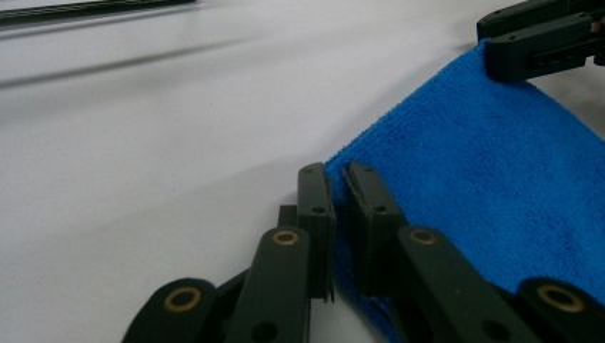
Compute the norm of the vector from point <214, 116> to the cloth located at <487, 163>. 11.4 centimeters.
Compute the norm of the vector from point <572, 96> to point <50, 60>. 27.3 centimeters.
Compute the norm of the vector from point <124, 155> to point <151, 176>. 1.2 centimeters.
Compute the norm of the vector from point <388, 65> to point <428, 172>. 6.7 centimeters.
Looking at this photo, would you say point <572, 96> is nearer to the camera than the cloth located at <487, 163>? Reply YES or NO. NO.
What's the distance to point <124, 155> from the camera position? 10.3 centimeters.
